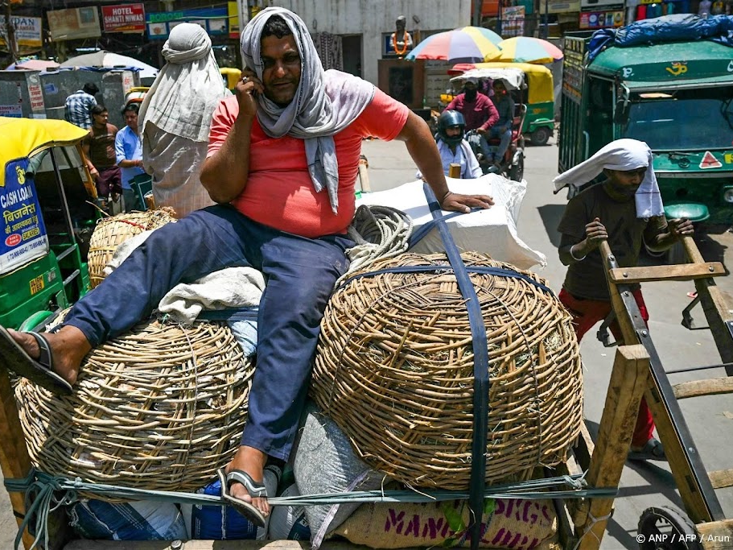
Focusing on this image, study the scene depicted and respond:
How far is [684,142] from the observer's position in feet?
22.2

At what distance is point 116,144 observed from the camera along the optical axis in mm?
6789

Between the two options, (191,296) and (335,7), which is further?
(335,7)

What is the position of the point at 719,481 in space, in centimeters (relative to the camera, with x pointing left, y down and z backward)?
(-125, 73, -218)

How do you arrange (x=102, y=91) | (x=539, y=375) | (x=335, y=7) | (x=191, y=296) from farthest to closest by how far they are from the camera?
1. (x=335, y=7)
2. (x=102, y=91)
3. (x=191, y=296)
4. (x=539, y=375)

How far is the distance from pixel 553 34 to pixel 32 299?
85.7 ft

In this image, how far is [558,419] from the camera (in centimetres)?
167

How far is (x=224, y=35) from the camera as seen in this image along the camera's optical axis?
75.1 feet

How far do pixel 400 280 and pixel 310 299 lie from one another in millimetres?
290

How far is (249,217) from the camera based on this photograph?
2.23 meters

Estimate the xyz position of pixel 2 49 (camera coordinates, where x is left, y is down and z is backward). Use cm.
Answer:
(1231, -761, -2069)

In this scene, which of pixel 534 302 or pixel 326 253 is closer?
pixel 534 302

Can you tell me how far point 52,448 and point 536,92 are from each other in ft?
54.4

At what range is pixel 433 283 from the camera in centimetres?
183

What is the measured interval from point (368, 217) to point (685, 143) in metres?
5.63

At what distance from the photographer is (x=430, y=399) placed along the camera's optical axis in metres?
1.57

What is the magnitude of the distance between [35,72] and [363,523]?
12.1m

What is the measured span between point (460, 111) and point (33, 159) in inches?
270

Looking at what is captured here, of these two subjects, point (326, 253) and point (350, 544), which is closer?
point (350, 544)

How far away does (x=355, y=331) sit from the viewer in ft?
5.60

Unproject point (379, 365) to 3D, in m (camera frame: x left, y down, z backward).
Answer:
(-0.03, 0.24, -1.61)

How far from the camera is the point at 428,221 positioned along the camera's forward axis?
2.53 meters

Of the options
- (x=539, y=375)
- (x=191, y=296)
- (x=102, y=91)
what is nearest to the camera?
(x=539, y=375)
